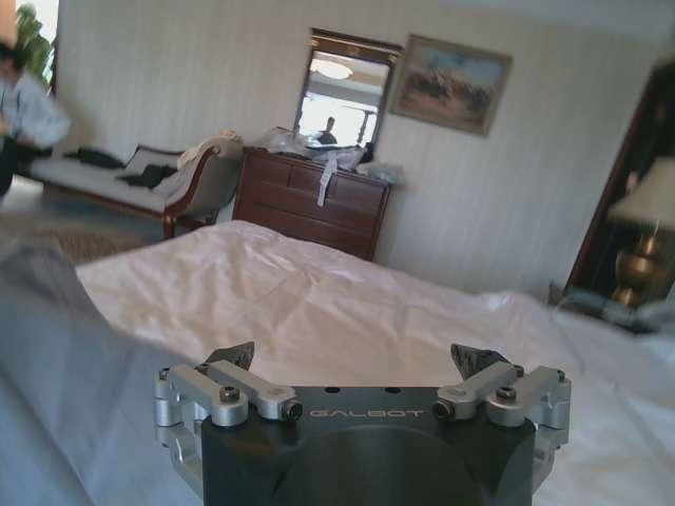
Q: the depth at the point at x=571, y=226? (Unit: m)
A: 3.333 m
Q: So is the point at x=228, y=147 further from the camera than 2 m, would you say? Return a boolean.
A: true
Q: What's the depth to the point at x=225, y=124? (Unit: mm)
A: 3705 mm
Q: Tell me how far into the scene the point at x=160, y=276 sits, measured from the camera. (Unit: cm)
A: 101.0 cm
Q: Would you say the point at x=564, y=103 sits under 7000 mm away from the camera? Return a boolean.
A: true
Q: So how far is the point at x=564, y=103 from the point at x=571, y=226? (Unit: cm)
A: 96.3 cm
